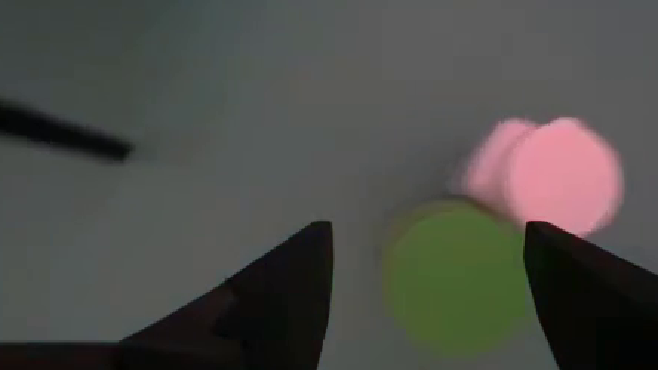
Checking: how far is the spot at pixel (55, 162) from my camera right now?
0.264 m.
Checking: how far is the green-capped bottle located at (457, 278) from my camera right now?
0.158 m.
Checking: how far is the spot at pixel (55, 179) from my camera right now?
0.263 m.
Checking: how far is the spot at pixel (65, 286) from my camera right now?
0.259 m.
